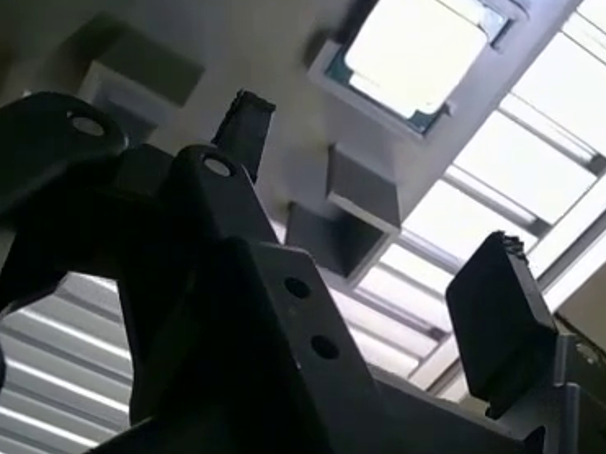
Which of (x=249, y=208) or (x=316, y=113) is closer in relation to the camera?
(x=249, y=208)

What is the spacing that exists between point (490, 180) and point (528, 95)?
0.042 meters

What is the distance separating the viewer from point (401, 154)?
27.1 cm

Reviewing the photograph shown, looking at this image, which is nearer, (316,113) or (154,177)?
(154,177)

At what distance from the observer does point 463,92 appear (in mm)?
253

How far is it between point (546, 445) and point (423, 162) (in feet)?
0.635

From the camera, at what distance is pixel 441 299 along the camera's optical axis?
32.3 centimetres

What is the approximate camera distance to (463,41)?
229 mm

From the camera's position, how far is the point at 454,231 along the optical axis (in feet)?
0.983

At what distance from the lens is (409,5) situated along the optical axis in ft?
0.735

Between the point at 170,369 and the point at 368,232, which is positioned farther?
the point at 368,232

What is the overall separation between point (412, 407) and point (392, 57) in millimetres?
173

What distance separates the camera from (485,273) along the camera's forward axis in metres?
0.145

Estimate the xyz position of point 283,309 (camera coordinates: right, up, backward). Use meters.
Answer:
(-0.002, -0.010, -0.080)

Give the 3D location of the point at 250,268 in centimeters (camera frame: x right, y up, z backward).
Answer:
(-0.7, -0.5, -8.5)

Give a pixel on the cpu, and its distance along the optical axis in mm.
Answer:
[418, 44], 231 mm

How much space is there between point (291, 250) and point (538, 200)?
8.84 inches

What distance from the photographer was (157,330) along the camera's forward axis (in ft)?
0.312
